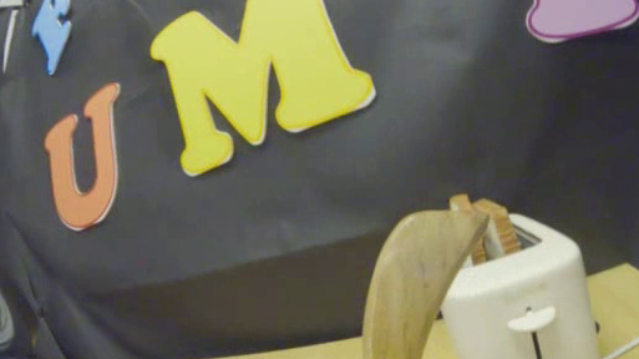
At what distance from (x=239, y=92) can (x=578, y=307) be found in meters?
0.576

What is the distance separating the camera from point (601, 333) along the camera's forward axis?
0.348 metres

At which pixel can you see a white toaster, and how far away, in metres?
(522, 327), 0.255 metres

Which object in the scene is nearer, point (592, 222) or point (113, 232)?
point (592, 222)

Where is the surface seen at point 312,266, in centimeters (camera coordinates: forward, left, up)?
(61.3, 1.3, -14.7)

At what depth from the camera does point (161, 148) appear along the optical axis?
74.5 cm

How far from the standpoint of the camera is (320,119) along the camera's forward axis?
1.904ft

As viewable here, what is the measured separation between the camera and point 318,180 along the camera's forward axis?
592 mm

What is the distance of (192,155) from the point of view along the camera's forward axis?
70.5cm

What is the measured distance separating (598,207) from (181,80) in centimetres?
71.3

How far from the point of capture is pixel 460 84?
0.483 metres

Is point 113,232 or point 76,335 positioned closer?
point 113,232

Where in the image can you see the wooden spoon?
(402, 308)

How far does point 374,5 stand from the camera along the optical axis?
528 millimetres

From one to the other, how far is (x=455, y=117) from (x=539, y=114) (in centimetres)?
10.8

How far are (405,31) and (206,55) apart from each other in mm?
350

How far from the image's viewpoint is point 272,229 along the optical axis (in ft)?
2.083

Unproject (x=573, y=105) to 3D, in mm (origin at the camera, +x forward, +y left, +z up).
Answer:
(432, -305, 118)

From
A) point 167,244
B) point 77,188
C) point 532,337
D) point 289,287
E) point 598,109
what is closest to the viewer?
point 532,337
